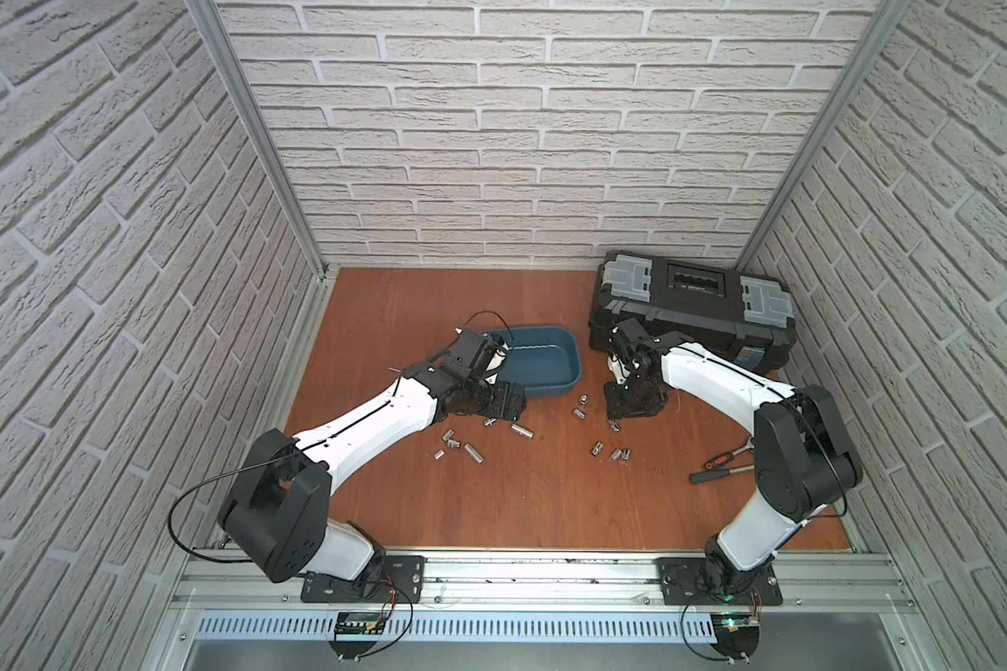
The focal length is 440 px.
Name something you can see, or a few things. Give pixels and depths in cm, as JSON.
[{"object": "red black screwdriver", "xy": [718, 467], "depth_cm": 87.6}, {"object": "black grey toolbox", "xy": [732, 310], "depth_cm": 91.2}, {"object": "long chrome socket", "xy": [471, 450], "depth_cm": 89.7}]
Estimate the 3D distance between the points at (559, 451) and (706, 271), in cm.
51.4
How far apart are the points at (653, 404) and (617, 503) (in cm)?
20.5
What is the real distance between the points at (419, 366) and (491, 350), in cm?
11.7
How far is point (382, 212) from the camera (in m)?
1.130
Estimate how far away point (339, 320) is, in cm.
111.7
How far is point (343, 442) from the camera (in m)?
0.480
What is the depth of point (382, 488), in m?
0.854
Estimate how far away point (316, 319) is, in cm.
114.0
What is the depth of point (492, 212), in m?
1.129
